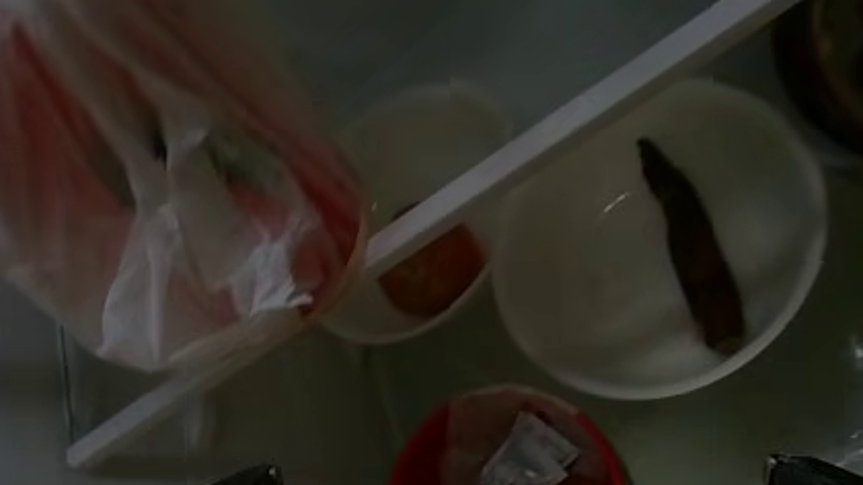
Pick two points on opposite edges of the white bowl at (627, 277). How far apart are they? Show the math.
Physical span ≈ 15.4 cm
Endpoints: (520, 347), (814, 158)
Span in pixels = sqrt((814 - 520)^2 + (347 - 158)^2) = 350 px
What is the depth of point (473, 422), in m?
0.41
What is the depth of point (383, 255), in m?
0.24
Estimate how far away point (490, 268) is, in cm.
42.0
